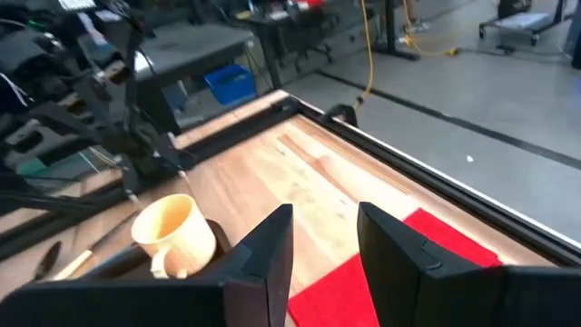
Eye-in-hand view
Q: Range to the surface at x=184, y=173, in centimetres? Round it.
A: about 63 cm
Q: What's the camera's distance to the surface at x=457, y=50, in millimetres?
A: about 2867 mm
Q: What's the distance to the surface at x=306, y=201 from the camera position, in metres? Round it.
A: about 0.48 m
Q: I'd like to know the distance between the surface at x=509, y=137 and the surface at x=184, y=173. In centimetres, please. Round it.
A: about 190 cm
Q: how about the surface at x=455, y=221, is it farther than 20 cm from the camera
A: yes
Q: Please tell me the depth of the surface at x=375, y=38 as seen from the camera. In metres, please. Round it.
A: about 3.49 m
